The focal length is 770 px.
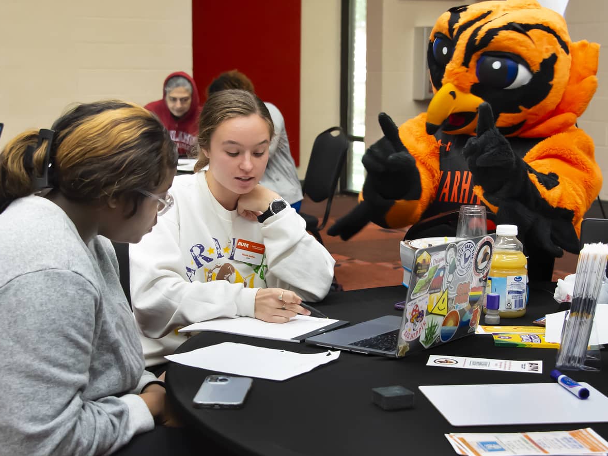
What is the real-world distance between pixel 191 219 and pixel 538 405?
3.36 feet

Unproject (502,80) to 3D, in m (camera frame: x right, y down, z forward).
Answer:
(0.67, -0.50, 2.63)

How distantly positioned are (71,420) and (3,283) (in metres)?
0.22

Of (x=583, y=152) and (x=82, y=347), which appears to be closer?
(x=82, y=347)

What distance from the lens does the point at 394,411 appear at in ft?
3.95

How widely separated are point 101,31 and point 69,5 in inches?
11.2

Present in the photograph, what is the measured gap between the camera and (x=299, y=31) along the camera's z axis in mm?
7384

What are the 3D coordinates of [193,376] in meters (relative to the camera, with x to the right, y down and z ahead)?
(-0.20, 0.26, 1.35)

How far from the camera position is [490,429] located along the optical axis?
1134 mm

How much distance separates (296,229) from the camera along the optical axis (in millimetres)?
1957

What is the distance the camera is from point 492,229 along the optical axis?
2.47 m

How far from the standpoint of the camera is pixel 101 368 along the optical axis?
50.9 inches

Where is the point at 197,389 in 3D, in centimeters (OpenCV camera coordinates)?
(-18, 27, 129)

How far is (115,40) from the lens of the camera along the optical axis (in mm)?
5757

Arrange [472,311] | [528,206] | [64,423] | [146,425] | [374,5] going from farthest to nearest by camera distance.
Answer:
[374,5] → [528,206] → [472,311] → [146,425] → [64,423]

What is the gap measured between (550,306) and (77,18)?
15.5 ft

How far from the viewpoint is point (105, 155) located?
124cm

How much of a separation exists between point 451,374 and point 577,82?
1.62 meters

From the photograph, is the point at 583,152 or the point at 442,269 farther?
the point at 583,152

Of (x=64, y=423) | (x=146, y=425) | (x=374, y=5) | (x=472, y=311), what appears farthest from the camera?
(x=374, y=5)

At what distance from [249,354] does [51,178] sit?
498mm

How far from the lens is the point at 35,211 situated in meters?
1.20
